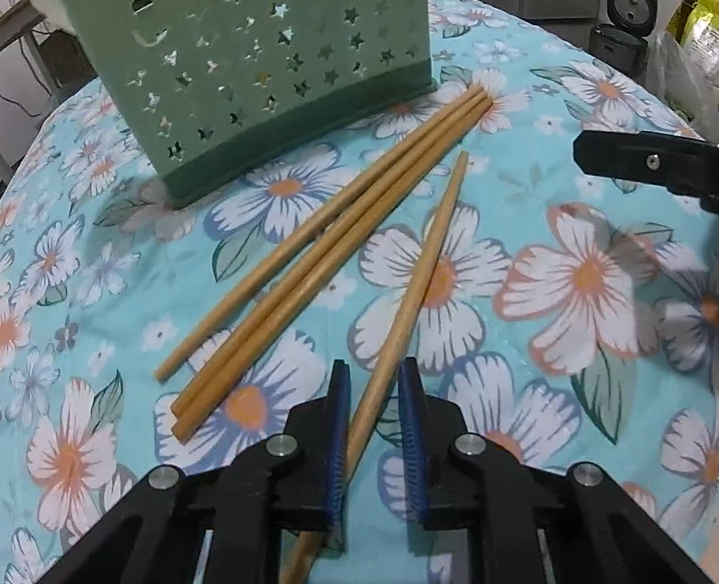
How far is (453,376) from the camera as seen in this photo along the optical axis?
11.7 centimetres

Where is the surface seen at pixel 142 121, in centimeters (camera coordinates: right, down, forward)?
(-10.5, -8.1, 15.0)

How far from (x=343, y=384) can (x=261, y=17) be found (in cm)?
16.3

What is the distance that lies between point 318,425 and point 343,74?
0.182m

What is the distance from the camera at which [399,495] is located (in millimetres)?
99

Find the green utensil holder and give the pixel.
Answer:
[255, 49]

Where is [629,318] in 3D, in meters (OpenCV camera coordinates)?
(0.098, 0.010, 0.115)

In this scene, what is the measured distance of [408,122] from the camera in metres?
0.197

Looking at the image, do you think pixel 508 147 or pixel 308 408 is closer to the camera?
pixel 308 408

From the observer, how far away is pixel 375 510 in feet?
0.320

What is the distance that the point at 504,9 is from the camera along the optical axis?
4.817 feet

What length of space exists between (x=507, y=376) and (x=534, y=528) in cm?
6.5

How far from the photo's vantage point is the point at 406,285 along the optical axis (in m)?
0.139

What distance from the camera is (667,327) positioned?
110 millimetres

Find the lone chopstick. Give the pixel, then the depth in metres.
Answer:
(418, 286), 0.134 metres

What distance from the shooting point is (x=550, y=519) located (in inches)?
2.44

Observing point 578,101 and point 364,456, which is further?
point 578,101

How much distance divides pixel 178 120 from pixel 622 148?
19.4cm

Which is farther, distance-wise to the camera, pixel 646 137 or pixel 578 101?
pixel 578 101
